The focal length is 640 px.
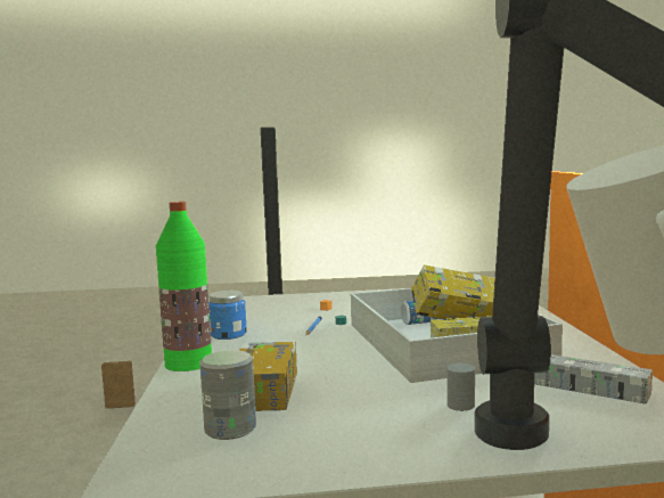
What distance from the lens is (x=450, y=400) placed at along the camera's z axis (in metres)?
0.98

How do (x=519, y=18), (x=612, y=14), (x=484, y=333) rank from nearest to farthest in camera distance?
(x=612, y=14) < (x=519, y=18) < (x=484, y=333)

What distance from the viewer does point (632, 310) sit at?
0.36 meters

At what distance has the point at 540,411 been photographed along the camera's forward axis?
0.88m

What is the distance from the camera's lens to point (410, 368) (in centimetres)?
110.1

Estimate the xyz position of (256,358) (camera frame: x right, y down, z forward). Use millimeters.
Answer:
(-124, 182, 1083)

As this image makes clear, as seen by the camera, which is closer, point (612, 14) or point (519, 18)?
point (612, 14)

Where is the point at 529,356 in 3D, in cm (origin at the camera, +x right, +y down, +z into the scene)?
(25.9, 14.1, 83.0)

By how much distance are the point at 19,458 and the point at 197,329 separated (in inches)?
70.62

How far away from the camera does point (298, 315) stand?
5.249 ft

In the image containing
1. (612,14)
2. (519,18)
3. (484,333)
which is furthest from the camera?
(484,333)

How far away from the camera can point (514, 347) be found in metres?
0.83

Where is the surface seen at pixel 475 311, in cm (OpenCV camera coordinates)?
(27.5, 12.0, 121.7)

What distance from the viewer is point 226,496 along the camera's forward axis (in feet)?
2.52

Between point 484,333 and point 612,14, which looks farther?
point 484,333

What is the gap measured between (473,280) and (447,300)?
80 millimetres

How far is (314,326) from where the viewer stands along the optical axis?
57.76 inches

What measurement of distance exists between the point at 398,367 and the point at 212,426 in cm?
38.2

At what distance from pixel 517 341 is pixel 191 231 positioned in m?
0.64

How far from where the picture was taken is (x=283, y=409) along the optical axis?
1.01m

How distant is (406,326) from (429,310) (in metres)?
0.25

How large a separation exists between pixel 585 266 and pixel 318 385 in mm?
888
